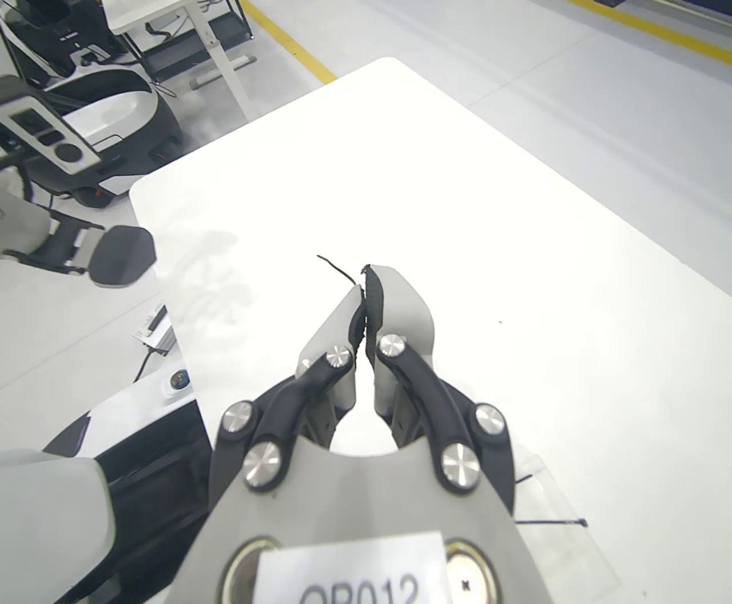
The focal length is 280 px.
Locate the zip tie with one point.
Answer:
[337, 269]

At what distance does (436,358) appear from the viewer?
11.99 inches

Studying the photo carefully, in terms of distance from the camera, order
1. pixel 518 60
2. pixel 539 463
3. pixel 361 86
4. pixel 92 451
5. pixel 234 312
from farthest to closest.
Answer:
1. pixel 518 60
2. pixel 92 451
3. pixel 361 86
4. pixel 234 312
5. pixel 539 463

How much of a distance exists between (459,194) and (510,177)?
0.268 ft

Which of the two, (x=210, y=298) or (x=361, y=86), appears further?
(x=361, y=86)

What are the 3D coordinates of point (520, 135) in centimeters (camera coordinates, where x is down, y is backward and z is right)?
(-72.4, -122.9, 70.8)

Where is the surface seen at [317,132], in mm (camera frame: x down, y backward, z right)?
(-279, -463, -96)

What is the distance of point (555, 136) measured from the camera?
119.9 cm

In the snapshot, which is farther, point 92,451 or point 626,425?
point 92,451

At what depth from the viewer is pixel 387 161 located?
422mm

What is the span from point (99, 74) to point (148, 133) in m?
0.331

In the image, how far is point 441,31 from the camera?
154.6 centimetres

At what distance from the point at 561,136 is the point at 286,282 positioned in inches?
57.94

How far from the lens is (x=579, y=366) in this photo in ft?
0.934

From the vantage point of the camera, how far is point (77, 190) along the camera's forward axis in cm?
120.4

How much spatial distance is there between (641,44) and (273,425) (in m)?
2.256

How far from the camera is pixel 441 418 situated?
0.064 meters

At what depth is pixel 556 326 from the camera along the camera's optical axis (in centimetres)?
30.2
